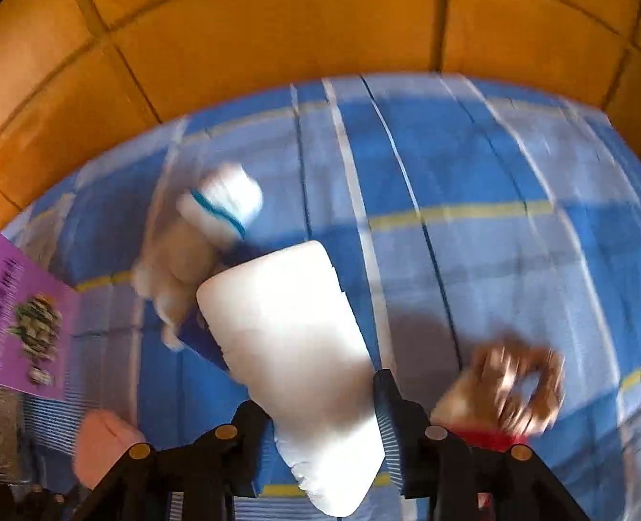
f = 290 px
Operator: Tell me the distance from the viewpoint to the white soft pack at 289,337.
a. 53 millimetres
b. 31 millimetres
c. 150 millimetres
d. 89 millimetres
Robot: d
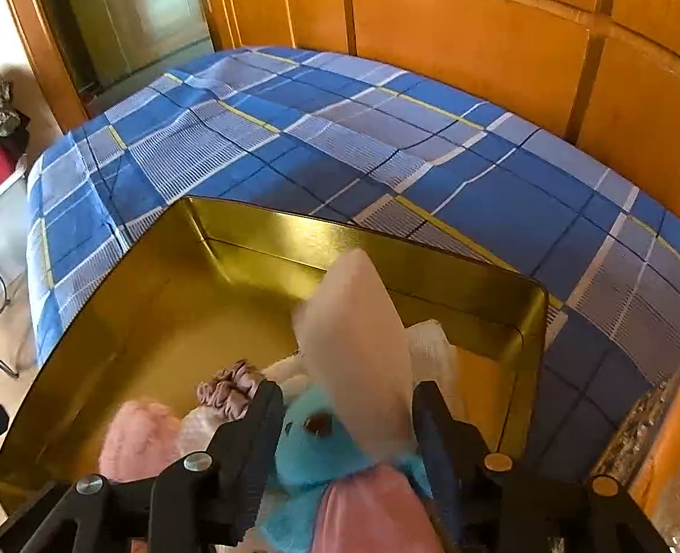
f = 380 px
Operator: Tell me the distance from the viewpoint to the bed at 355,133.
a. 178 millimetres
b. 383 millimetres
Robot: b
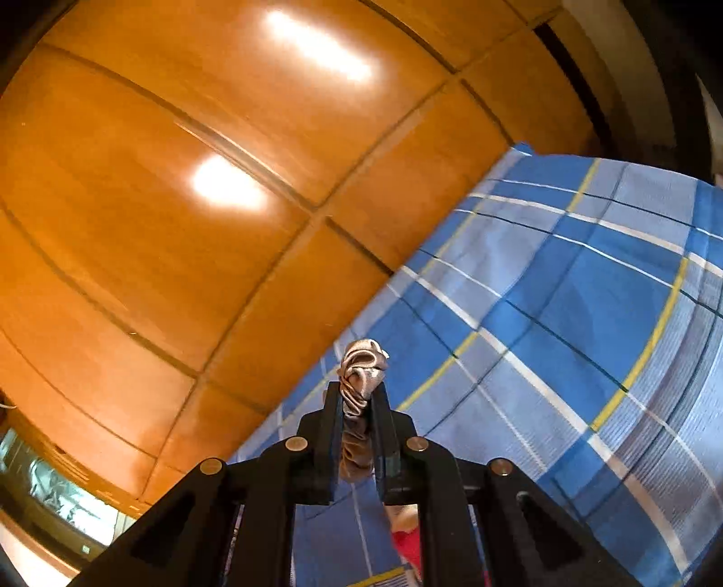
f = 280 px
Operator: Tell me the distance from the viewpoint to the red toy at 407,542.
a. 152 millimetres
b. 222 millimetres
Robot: a
